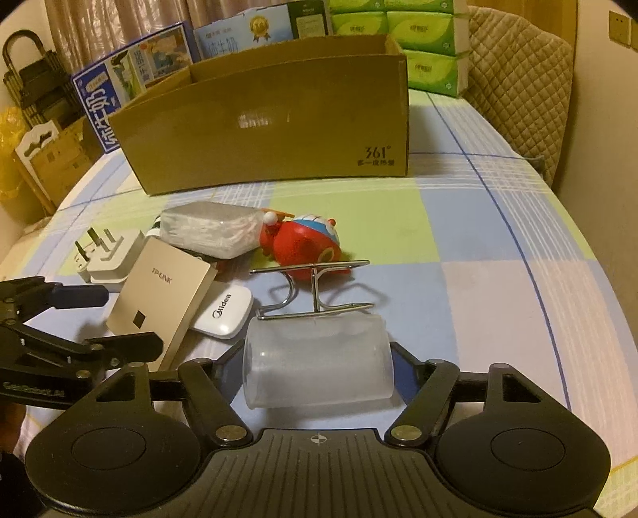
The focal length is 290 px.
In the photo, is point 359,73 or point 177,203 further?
point 177,203

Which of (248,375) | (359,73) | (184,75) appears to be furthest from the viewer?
(184,75)

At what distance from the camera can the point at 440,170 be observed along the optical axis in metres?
0.29

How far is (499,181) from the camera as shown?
26.4 centimetres

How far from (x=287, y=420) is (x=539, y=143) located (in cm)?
86.5

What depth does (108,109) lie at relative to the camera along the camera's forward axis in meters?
0.45

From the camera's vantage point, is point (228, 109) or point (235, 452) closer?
point (235, 452)

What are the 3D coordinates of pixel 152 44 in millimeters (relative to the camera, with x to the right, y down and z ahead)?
(-327, -458, 387)

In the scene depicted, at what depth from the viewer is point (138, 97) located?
29.1cm

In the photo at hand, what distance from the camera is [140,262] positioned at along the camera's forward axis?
0.21 m

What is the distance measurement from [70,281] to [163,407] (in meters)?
0.24

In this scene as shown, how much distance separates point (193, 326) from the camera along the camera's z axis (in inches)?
7.33

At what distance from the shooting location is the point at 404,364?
0.357 ft

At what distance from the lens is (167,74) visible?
450mm

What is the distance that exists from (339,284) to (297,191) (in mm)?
128

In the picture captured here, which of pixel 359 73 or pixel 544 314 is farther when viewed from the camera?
pixel 359 73

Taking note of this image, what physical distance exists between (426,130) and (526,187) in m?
0.16

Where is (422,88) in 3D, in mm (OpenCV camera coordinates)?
(196, -351, 454)

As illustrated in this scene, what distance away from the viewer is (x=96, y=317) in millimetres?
222

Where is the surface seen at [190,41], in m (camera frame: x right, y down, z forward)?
(-0.257, -0.474, 0.423)

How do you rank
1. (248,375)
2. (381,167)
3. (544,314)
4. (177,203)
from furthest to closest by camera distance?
(177,203), (381,167), (544,314), (248,375)

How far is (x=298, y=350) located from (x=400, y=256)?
0.411 feet

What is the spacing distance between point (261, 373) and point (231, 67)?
1.522ft
